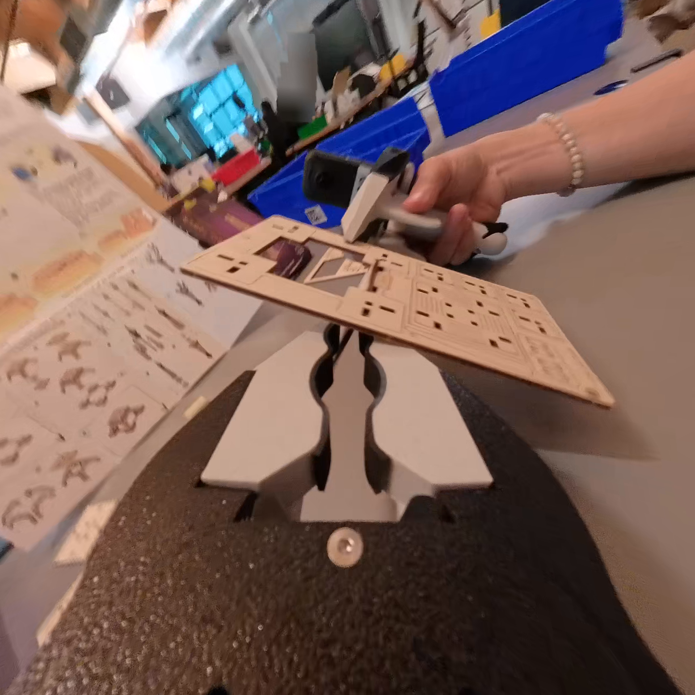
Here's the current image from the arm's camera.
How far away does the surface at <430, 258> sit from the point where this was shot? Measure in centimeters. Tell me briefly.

The estimated depth of the surface at <430, 258> from the camera is 25.0 centimeters.

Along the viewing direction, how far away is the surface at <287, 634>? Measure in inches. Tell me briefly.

From the lens, the surface at <287, 634> is about 1.6 inches away.

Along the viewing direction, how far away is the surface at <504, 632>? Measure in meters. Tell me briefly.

The depth of the surface at <504, 632> is 0.041 meters.

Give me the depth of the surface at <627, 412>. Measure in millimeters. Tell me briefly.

The surface at <627, 412> is at a depth of 141 millimeters.

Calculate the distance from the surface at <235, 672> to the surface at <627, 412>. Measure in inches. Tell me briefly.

A string stretched from the surface at <235, 672> to the surface at <627, 412> would measure 7.2 inches.

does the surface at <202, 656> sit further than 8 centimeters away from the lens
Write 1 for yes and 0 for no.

0

